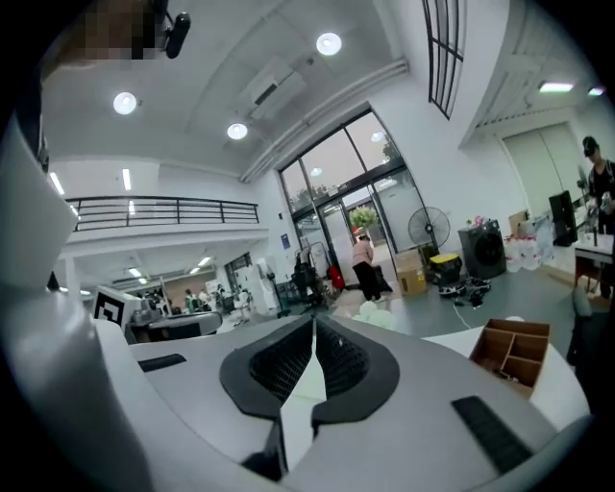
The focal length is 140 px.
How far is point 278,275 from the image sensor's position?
186.93 inches

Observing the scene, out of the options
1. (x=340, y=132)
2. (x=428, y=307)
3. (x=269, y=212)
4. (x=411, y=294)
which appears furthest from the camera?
(x=269, y=212)

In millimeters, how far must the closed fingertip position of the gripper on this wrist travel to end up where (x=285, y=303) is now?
4350

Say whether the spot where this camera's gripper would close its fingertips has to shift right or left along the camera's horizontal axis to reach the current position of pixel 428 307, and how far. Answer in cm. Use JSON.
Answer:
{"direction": "right", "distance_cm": 163.3}

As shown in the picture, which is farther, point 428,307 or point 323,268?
point 323,268

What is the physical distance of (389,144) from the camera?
286.4 centimetres

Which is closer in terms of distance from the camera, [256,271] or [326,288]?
[326,288]

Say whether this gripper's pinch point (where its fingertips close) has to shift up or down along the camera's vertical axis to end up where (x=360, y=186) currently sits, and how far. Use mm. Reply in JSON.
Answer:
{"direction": "up", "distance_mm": 1486}

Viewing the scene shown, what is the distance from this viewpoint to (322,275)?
11.961ft

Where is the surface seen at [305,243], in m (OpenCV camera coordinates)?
(-0.294, -0.048, 4.473)

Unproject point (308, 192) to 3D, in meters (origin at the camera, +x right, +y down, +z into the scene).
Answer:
(-0.171, -1.581, 4.225)

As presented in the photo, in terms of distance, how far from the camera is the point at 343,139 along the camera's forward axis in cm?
347.3

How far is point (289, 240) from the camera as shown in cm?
434.3

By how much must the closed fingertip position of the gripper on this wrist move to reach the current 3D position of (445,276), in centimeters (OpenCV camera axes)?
(203.7, 43.1, 167.6)

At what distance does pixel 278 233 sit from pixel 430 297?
4245 millimetres

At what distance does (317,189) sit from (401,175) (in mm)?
2246

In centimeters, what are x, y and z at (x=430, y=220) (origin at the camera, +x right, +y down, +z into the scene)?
(223.6, -47.4, 234.3)

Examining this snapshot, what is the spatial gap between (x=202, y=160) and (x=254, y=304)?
523.9 cm

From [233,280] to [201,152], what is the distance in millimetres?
5188

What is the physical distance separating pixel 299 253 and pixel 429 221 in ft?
10.340

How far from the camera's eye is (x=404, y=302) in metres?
2.134

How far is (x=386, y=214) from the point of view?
3109 millimetres

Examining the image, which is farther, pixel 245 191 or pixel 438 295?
pixel 245 191

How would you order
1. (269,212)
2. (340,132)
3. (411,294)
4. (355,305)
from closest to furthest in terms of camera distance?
(411,294) < (355,305) < (340,132) < (269,212)

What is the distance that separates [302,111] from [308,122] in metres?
0.536

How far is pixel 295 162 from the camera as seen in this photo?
4442mm

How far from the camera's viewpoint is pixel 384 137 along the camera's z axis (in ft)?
9.496
